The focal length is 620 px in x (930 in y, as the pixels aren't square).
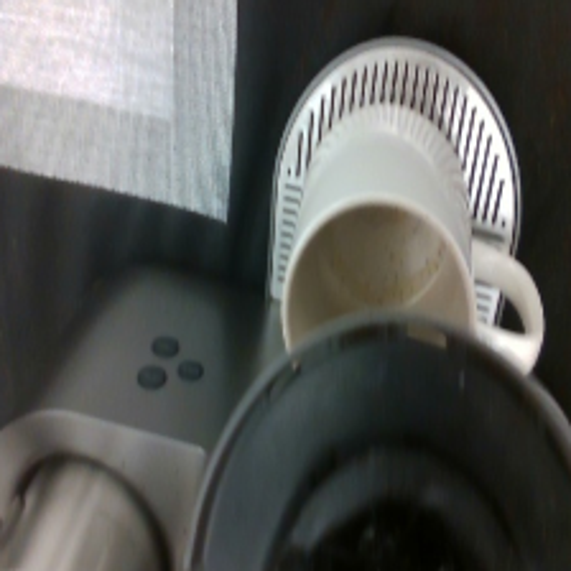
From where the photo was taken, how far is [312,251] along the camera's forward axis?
366 millimetres

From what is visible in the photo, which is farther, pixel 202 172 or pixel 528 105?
pixel 202 172

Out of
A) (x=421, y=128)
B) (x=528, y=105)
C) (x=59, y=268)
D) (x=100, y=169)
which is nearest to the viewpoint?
(x=421, y=128)

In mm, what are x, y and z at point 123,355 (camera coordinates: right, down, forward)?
(-100, 27, 365)

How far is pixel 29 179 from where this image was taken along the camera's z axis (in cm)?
44.9

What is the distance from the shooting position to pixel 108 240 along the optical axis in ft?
1.484

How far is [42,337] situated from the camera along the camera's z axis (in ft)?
1.607

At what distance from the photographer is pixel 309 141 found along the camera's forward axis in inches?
14.84

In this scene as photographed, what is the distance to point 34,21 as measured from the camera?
1.350 ft

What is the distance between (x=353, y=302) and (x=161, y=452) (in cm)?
13.4

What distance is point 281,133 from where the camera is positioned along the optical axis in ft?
1.320

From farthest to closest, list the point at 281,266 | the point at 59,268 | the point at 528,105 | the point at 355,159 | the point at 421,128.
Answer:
the point at 59,268 → the point at 281,266 → the point at 528,105 → the point at 421,128 → the point at 355,159

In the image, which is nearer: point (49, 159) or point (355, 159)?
point (355, 159)

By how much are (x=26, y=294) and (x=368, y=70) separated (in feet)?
0.944

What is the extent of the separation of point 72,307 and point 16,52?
0.419 feet

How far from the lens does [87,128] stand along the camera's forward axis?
1.408ft

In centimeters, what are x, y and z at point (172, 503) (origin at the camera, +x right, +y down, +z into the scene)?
(-6.6, 7.8, 33.7)

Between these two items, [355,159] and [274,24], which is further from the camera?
[274,24]

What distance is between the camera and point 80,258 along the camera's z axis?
46.2 centimetres

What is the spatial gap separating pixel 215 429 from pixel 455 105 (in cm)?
18.0

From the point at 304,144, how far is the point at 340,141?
0.031m

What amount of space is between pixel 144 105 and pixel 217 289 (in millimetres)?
94

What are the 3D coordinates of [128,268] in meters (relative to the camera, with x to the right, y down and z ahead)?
(-0.115, -0.008, 0.436)
